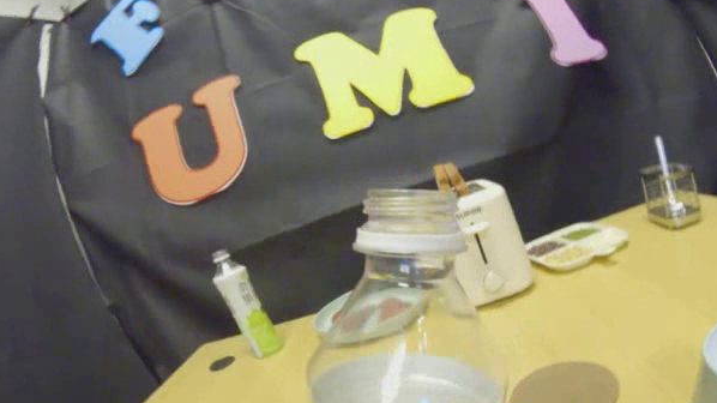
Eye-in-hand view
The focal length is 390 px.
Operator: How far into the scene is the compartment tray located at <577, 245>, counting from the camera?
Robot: About 0.565 metres from the camera.
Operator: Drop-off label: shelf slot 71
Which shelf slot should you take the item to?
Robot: Shelf slot 71
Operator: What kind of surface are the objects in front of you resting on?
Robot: They are on a light, wood-coloured tabletop.
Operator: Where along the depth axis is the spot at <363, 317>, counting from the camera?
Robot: Depth: 0.110 metres.
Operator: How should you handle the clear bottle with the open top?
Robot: Grip it gently around the neck or body and keep it upright, since it has no cap on.
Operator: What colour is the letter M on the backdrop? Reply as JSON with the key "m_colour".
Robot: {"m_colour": "yellow"}
